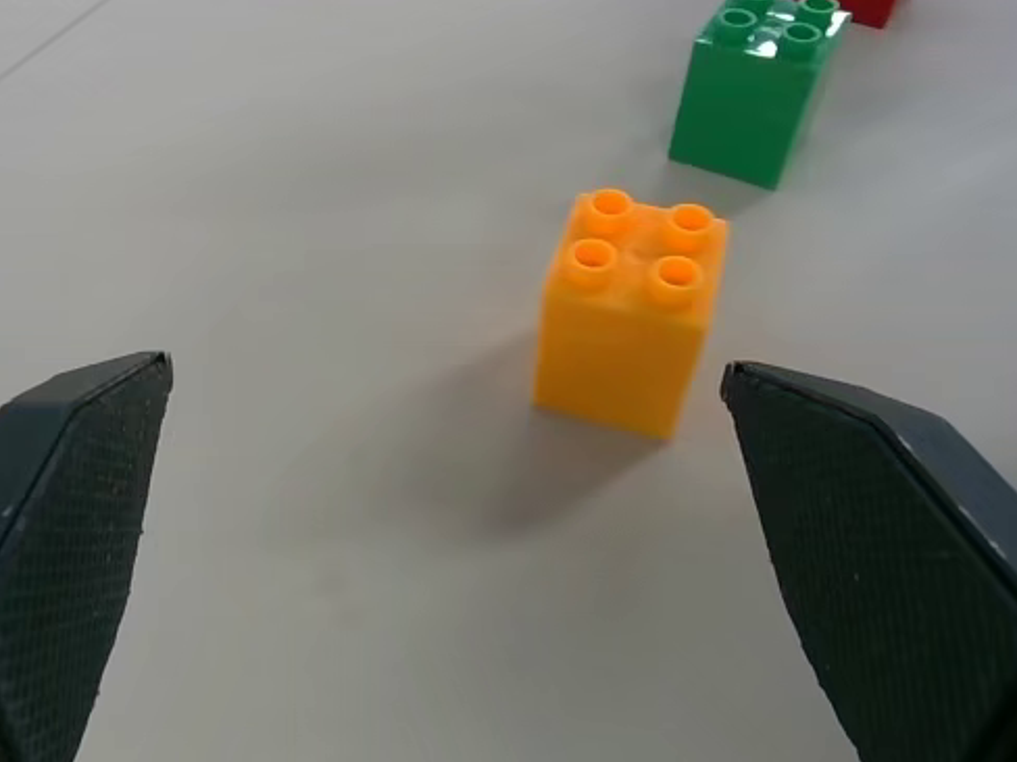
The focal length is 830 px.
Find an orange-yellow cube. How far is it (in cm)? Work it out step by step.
Location: (634, 269)
Edge pixels: (599, 421), (651, 207)
Size in pixels = sqrt((651 - 599)^2 + (421 - 207)^2) = 220 px
Real size: about 4.5 cm
Distance = focal length * real size / size in pixels = 830 * 4.5 / 220 = 17.0 cm
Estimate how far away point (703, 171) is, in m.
0.226
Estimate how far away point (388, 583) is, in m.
0.152
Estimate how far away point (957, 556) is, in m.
0.062
